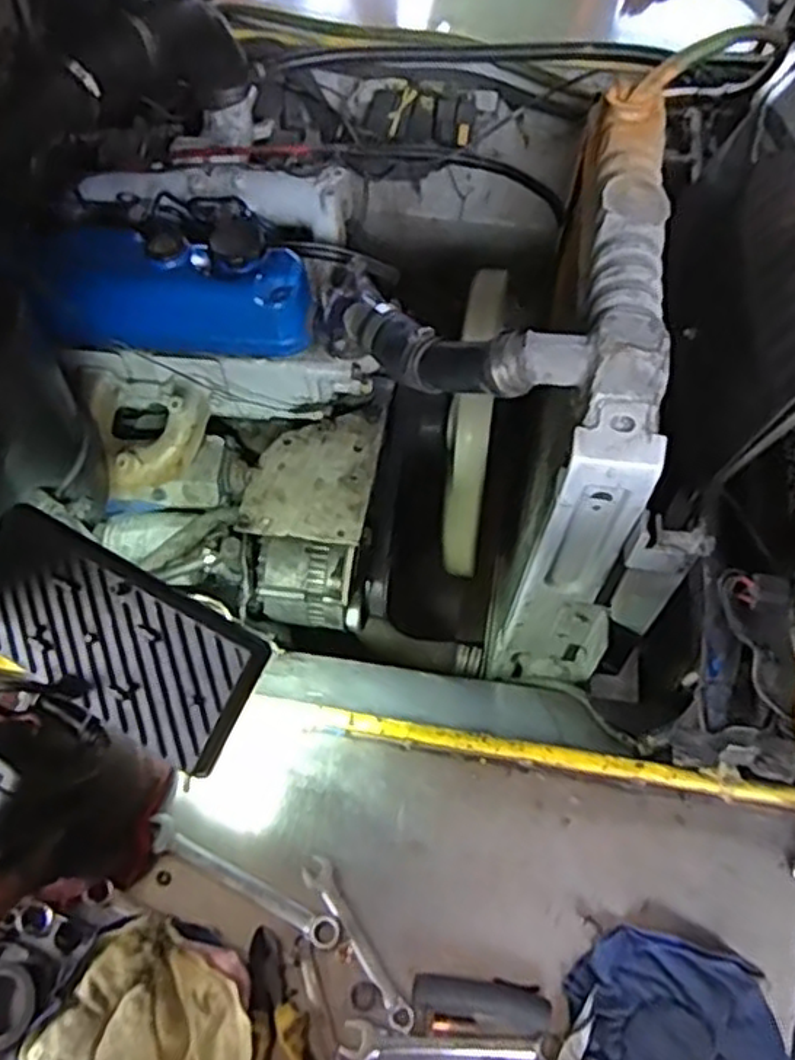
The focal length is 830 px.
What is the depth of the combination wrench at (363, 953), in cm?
58.5
